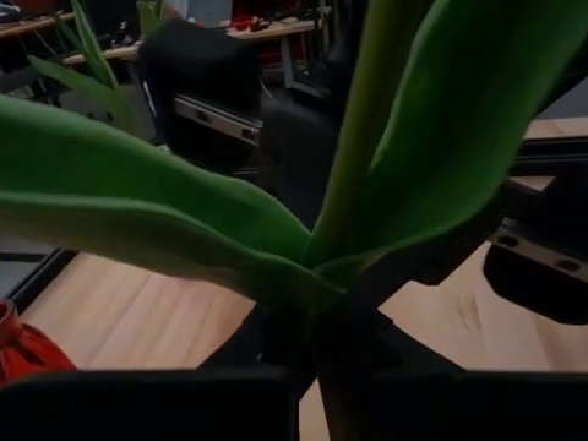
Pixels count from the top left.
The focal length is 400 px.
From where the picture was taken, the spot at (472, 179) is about 7.8 cm away.
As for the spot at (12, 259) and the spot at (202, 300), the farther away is the spot at (12, 259).
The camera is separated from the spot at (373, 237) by 8.7 cm.
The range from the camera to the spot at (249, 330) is 7.1 cm.
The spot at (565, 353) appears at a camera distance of 31.7 cm.
